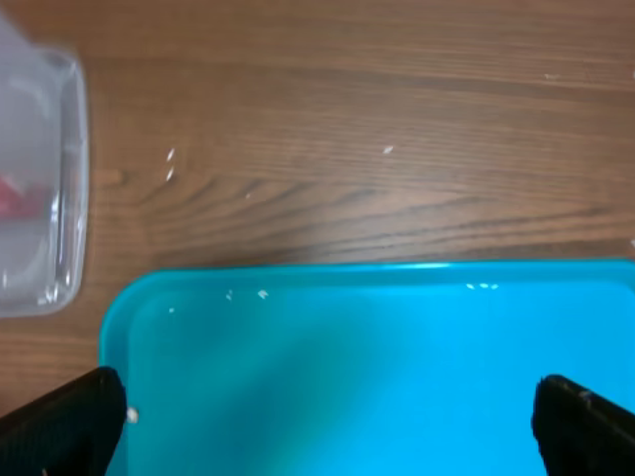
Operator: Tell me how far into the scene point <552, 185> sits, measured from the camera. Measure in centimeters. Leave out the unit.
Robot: 32.5
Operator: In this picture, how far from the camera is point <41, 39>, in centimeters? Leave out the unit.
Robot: 32.4
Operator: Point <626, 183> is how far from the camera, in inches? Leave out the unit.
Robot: 12.9
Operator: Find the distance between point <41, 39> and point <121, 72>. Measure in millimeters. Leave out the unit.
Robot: 64
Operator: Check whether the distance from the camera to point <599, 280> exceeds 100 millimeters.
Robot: Yes.
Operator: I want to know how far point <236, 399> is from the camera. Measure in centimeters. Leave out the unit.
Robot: 30.3
